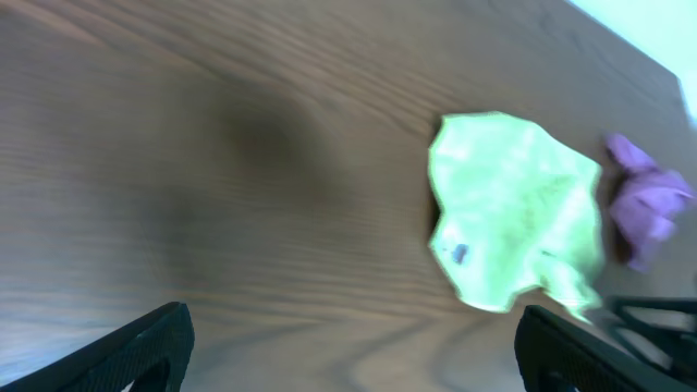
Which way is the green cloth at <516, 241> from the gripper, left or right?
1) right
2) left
1)
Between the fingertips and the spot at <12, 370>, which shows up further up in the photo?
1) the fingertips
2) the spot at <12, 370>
1)
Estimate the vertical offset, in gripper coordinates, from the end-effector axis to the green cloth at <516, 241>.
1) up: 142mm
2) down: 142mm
2)
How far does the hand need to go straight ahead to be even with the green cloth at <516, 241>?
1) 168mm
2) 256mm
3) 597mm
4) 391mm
2)
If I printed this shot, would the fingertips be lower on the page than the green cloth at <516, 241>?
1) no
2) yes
2)
